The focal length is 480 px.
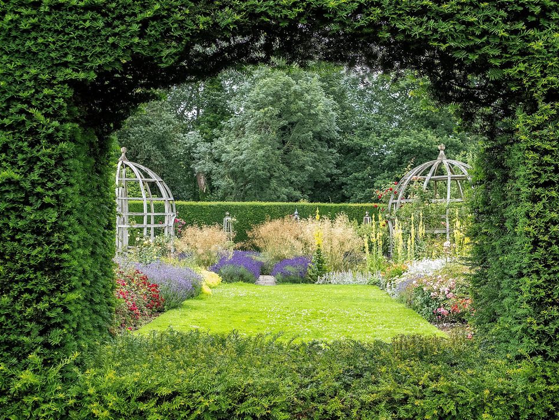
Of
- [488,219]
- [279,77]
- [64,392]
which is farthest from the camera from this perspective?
[279,77]

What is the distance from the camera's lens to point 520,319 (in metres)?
3.00

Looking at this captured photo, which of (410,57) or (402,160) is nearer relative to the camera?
(410,57)

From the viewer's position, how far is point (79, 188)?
3290mm

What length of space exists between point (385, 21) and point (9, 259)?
2.81 meters

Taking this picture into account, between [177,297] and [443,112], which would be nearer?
[177,297]

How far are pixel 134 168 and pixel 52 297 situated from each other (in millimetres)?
8101

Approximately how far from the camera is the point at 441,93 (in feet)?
12.0

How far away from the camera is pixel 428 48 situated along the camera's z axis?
10.1 ft

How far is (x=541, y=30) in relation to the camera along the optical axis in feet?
9.67

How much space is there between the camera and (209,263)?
1129 cm

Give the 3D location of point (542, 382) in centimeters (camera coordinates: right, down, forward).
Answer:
(160, 105, 282)

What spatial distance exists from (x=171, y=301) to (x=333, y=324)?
2635 mm

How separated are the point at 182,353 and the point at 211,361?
10.0 inches

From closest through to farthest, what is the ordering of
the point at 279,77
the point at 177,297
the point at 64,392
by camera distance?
the point at 64,392
the point at 177,297
the point at 279,77

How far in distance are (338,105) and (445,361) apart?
71.3 ft

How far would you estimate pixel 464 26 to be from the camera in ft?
9.47

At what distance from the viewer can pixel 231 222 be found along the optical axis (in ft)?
48.3

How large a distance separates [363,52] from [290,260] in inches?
318

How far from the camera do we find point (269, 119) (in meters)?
21.1

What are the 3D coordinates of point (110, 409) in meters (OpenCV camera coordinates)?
(-1.01, 1.19, 2.90)

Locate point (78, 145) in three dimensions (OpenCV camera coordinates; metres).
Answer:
(-1.38, -0.44, 3.36)

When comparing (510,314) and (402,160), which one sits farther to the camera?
(402,160)
